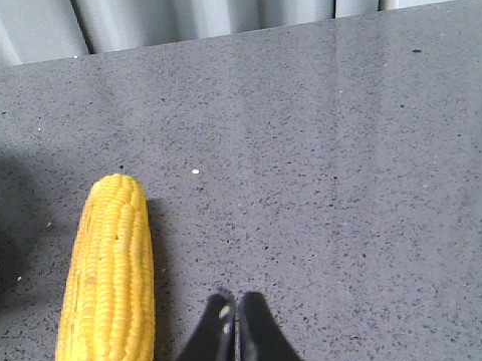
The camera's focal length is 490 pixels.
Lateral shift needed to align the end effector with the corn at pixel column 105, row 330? Close to 6.3 cm left.
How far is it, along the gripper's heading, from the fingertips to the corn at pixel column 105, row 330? 11.1 cm or so.
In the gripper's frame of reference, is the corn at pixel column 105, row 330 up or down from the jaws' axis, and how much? Shift 8.0 cm down.
